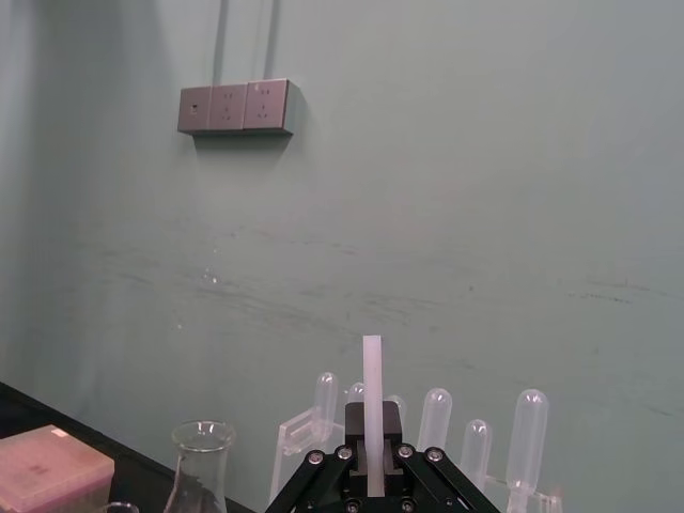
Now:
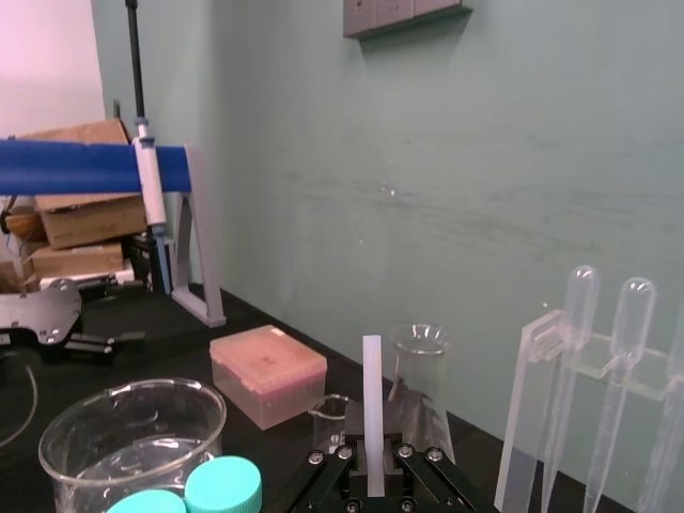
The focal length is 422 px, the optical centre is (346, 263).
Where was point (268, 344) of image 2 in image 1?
[44, 449]
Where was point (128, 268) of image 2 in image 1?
out of view
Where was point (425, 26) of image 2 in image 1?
[253, 138]
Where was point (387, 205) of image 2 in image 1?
[208, 293]
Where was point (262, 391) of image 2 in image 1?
[22, 509]
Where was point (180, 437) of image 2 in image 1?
out of view
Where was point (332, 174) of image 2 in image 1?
[154, 257]
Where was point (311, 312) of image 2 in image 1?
[116, 403]
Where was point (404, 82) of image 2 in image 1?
[232, 181]
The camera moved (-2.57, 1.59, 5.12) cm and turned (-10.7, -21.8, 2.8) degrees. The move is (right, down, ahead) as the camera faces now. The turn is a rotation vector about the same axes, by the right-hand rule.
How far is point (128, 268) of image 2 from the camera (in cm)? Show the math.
Match in image 1: out of view, so can't triangulate
Depth by eye ≈ 177.5 cm
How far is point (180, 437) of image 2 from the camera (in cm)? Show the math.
Match in image 1: out of view, so can't triangulate
Depth by eye ≈ 28.6 cm
